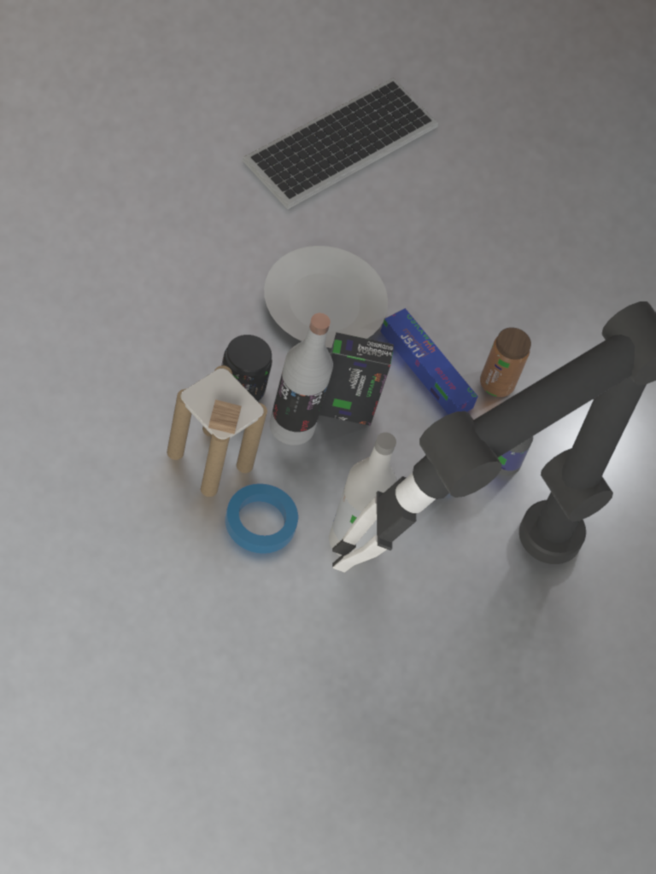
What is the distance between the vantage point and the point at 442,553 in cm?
339.1

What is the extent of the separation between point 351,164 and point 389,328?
1.205 ft

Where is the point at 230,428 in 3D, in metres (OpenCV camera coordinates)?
(-0.150, -0.012, 3.238)

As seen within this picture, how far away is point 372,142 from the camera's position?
3810 mm

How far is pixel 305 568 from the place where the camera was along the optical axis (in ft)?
10.943

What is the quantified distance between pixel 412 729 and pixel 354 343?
0.619 meters

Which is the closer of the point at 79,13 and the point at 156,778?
the point at 156,778

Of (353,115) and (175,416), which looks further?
(353,115)

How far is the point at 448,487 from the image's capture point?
2.848 metres

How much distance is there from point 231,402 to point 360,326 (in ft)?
1.306

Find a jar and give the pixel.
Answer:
(506, 362)

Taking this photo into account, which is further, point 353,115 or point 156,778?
point 353,115

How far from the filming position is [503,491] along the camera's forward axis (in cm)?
347.3

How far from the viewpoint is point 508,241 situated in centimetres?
375.7

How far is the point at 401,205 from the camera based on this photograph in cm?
376.2

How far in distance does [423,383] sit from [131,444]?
0.512 m

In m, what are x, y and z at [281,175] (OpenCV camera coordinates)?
(-0.082, -0.464, 3.732)

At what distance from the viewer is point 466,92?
3.932 metres
